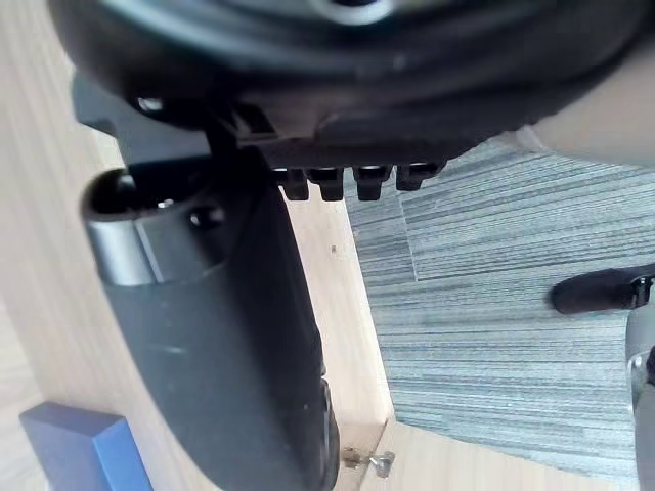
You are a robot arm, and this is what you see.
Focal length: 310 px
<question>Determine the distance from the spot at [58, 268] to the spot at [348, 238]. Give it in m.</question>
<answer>approx 0.462 meters</answer>
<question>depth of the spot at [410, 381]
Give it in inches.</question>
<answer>Around 27.2 inches.</answer>
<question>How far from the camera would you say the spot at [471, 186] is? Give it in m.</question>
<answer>Around 0.555 meters.</answer>
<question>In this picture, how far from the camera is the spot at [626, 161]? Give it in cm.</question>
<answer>It's about 6.5 centimeters away.</answer>
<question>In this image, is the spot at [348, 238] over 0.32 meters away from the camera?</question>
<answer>yes</answer>
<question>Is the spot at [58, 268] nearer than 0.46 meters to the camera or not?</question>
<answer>yes</answer>
